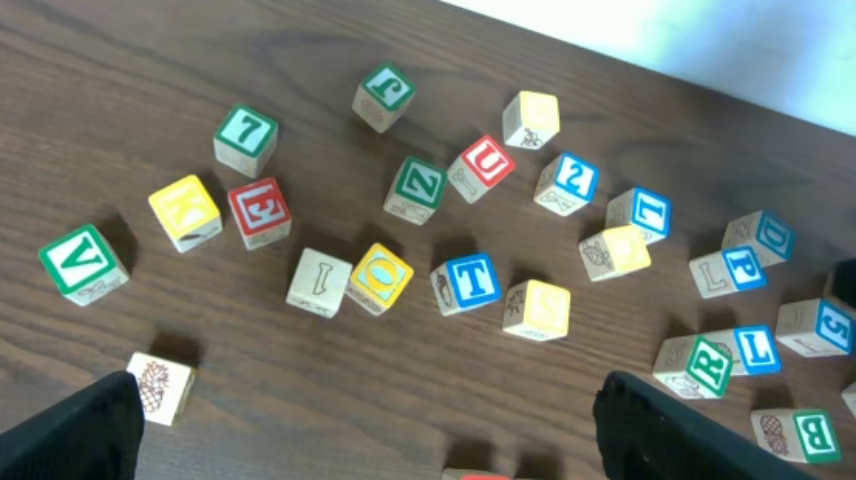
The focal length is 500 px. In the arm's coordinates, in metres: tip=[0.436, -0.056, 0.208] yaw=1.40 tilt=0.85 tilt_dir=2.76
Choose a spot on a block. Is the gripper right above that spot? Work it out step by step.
Block: pixel (81, 263)
Where the gripper would land: (277, 411)
Offset right in the picture ≈ -0.111 m
Offset up in the picture ≈ 0.072 m
Picture right, in the arm's axes = (cos(yaw), sin(yaw)) = (cos(1.40), sin(1.40)) = (0.170, 0.985)
Picture up, in the arm's axes = (-sin(yaw), cos(yaw)) = (-0.985, 0.170)
Move = offset right × picture right + offset up × picture up = -0.111 × (0.170, 0.985) + 0.072 × (-0.985, 0.170) = (-0.090, -0.097) m
Target = tip + move = (0.436, -0.056) + (-0.090, -0.097) = (0.346, -0.153) m
Length of the move = √((-0.090)² + (-0.097)²) = 0.132 m
Lined up (within 0.02 m)? 0.132 ≥ 0.02, so no
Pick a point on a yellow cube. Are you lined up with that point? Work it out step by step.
Yellow cube: pixel (380, 277)
Where the gripper would land: (277, 411)
Offset right in the picture ≈ 0.053 m
Offset up in the picture ≈ 0.075 m
Picture right, in the arm's axes = (cos(yaw), sin(yaw)) = (cos(1.40), sin(1.40)) = (0.170, 0.985)
Picture up, in the arm's axes = (-sin(yaw), cos(yaw)) = (-0.985, 0.170)
Move = offset right × picture right + offset up × picture up = 0.053 × (0.170, 0.985) + 0.075 × (-0.985, 0.170) = (-0.065, 0.065) m
Target = tip + move = (0.436, -0.056) + (-0.065, 0.065) = (0.371, 0.009) m
Length of the move = √((-0.065)² + 0.065²) = 0.092 m
Lined up (within 0.02 m)? 0.092 ≥ 0.02, so no
